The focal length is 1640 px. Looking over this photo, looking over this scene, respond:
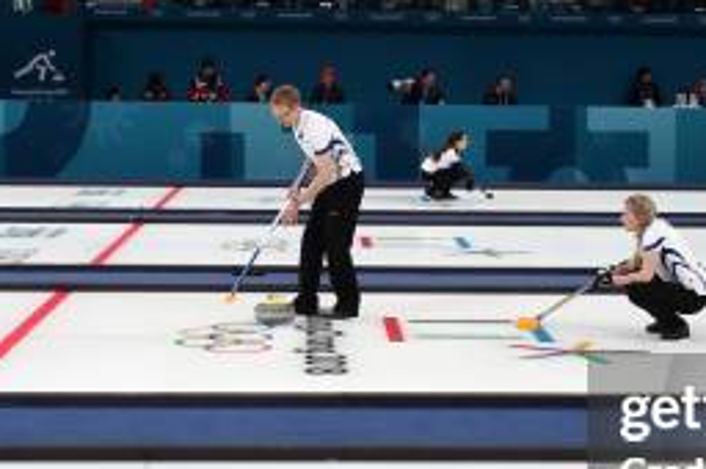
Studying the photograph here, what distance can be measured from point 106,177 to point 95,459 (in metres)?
15.6

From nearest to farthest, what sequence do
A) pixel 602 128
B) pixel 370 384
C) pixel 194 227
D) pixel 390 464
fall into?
pixel 390 464 < pixel 370 384 < pixel 194 227 < pixel 602 128

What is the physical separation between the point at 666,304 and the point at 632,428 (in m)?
2.50

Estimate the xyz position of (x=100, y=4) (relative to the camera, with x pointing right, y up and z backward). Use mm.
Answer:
(-4065, 3717, -26725)

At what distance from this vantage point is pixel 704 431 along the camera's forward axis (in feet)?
24.9

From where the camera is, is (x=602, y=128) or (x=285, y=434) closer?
(x=285, y=434)

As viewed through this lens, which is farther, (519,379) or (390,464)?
(519,379)

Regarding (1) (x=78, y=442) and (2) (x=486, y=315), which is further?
(2) (x=486, y=315)

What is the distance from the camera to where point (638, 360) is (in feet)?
31.1

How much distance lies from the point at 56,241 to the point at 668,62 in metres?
13.8

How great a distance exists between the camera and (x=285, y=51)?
2630 cm

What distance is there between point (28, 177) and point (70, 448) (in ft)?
51.1

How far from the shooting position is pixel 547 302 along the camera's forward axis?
11465 millimetres

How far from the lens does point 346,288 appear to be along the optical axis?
10.7 metres

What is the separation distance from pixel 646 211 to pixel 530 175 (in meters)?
12.8

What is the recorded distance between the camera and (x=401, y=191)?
68.0 ft

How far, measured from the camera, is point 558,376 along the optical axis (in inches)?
349

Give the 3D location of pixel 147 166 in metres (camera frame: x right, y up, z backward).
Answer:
(-2.80, 0.92, -22.57)

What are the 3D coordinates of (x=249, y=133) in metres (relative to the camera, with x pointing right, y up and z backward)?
(-1.40, 1.37, -22.46)

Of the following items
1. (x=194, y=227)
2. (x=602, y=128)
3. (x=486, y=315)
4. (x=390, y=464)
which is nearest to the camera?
(x=390, y=464)

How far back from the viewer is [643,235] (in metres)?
9.93

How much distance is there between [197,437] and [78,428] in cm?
58

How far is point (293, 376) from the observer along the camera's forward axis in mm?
8849
